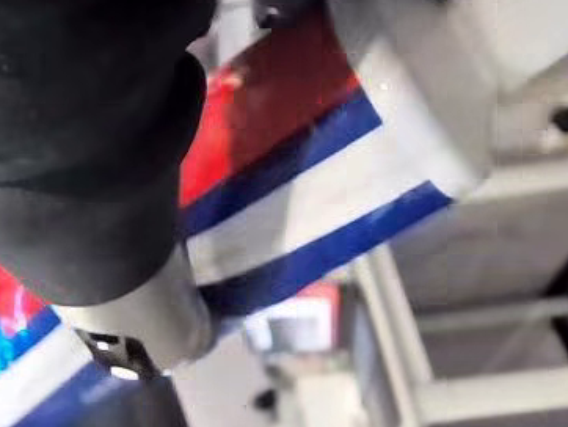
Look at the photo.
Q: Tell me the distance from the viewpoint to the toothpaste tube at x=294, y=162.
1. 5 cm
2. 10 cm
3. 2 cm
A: 2
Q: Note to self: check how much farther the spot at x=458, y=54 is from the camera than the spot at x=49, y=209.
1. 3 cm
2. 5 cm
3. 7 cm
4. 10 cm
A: 1
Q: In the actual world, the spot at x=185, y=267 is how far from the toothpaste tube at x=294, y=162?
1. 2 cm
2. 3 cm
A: 2
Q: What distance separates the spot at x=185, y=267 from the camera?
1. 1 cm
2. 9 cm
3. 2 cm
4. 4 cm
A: 2
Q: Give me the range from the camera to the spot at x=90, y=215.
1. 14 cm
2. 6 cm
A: 2
